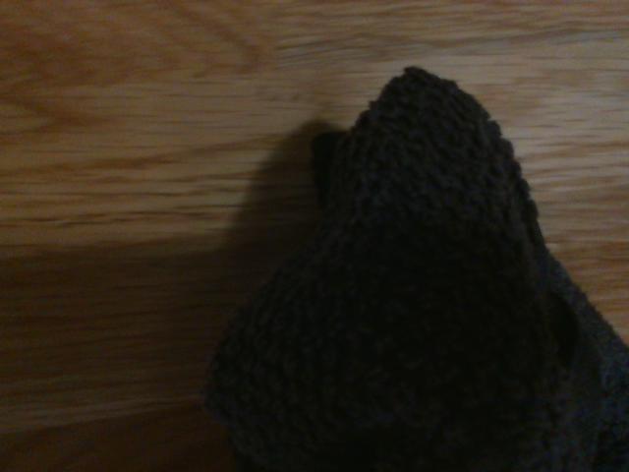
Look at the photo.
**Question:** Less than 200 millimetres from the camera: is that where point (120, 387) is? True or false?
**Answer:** true

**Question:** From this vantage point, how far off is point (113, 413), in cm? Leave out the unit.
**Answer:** 13.3

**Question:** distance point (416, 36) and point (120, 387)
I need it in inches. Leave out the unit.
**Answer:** 4.1

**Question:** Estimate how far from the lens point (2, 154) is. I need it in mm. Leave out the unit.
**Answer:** 127

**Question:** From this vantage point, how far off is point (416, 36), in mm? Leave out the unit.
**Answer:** 139

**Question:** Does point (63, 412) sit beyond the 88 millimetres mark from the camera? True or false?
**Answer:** true

